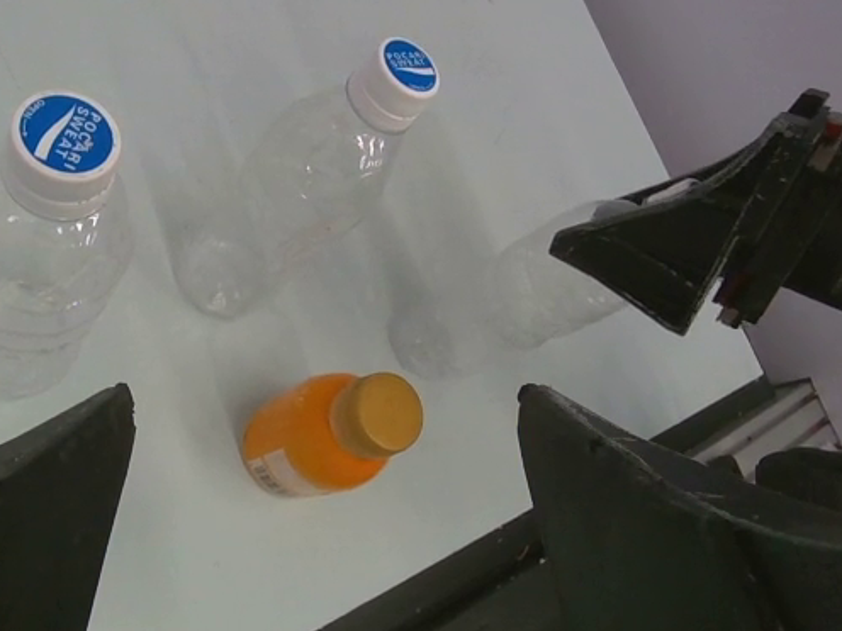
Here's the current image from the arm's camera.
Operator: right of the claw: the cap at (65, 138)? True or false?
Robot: false
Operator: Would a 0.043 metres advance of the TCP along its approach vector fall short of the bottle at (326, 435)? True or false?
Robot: true
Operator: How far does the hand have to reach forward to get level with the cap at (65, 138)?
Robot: 7.4 centimetres
